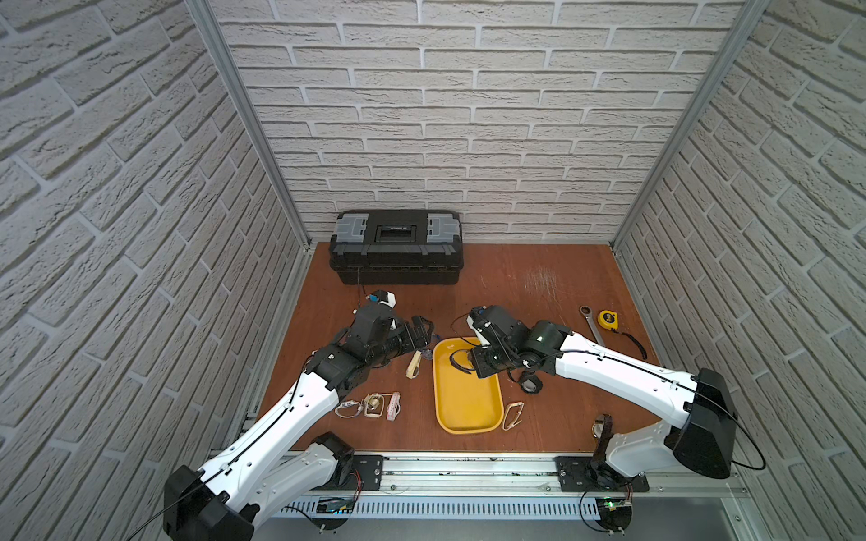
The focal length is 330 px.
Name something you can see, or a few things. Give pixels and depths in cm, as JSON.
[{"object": "cream oval face watch", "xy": [512, 418], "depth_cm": 83.4}, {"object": "black digital watch", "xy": [530, 382], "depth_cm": 84.7}, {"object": "brown leather strap watch", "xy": [602, 428], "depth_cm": 78.0}, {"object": "pink white strap watch", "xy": [394, 408], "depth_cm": 81.7}, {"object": "yellow tape measure", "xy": [608, 319], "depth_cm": 99.7}, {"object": "black plastic toolbox", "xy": [385, 246], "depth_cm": 97.3}]
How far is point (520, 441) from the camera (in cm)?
80.7
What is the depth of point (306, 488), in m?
0.58
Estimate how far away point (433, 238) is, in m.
1.00
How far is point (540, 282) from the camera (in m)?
1.12
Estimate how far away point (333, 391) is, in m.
0.50
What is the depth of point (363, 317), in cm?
56.1
